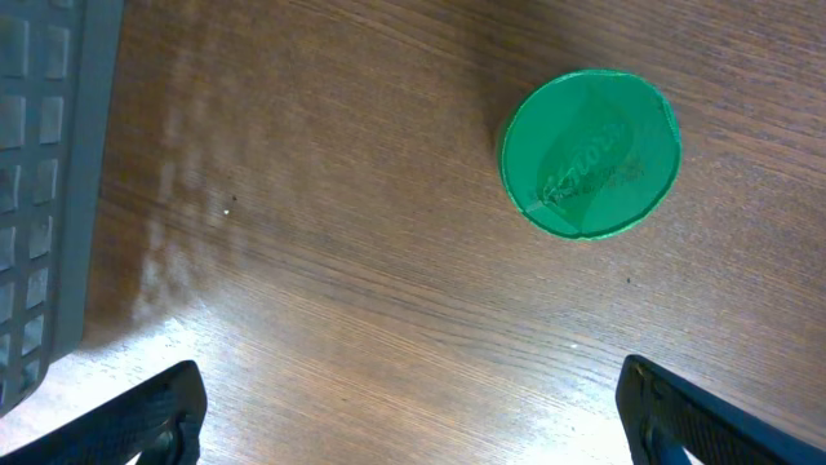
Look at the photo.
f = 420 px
If the end effector should aim straight at the green lid, what in-plane move is needed (centimetres)?
6.7 to the right, then 3.4 up
find the forward offset of the green lid from the fingertips along the gripper's pointing direction
Use centimetres. Number only.
8.6
